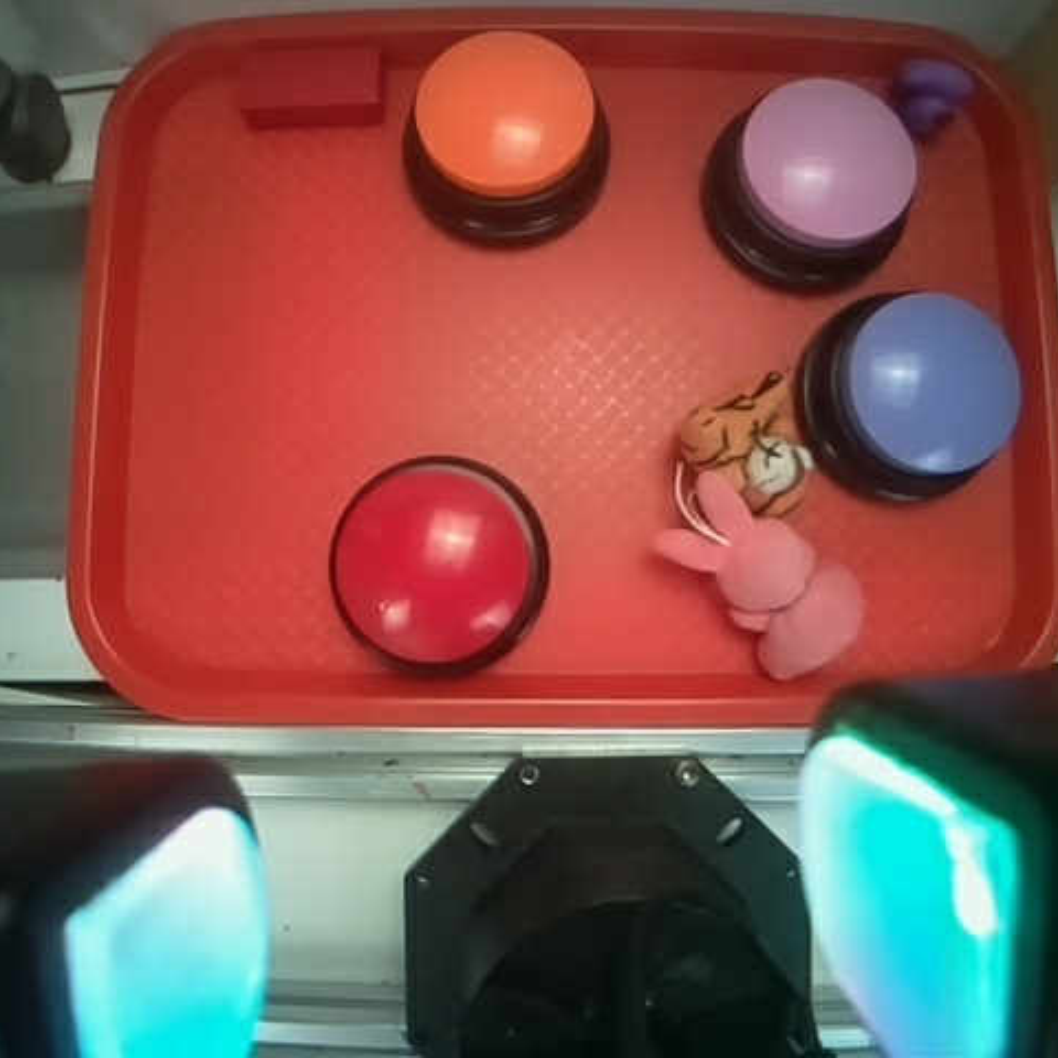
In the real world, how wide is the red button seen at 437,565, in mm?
~80 mm

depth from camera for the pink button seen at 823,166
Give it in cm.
~27.3 cm

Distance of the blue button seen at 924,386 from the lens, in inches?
~10.5 in

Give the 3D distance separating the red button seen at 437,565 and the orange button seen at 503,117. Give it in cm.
~17.4 cm

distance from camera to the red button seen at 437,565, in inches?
~10.3 in

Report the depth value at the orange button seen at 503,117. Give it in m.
~0.275 m

